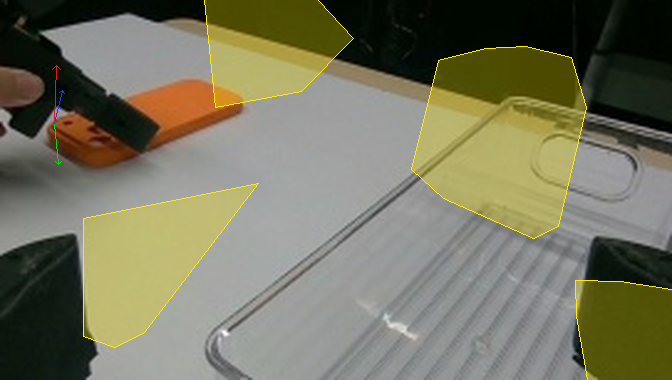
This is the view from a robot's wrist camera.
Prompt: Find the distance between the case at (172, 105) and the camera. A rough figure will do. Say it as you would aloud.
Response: Seventeen inches

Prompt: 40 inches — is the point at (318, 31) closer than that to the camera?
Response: No

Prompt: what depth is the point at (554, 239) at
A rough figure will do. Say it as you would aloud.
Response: Thirteen inches

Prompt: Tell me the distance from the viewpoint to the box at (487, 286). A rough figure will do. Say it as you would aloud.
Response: Eleven inches

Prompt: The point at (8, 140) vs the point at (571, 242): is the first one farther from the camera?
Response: Yes

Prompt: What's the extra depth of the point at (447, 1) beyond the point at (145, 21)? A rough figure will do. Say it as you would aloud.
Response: Fifty-two inches

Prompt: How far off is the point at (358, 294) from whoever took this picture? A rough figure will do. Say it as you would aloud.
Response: Nine inches

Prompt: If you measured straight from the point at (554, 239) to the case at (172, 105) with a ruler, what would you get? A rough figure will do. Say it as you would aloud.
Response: Twelve inches

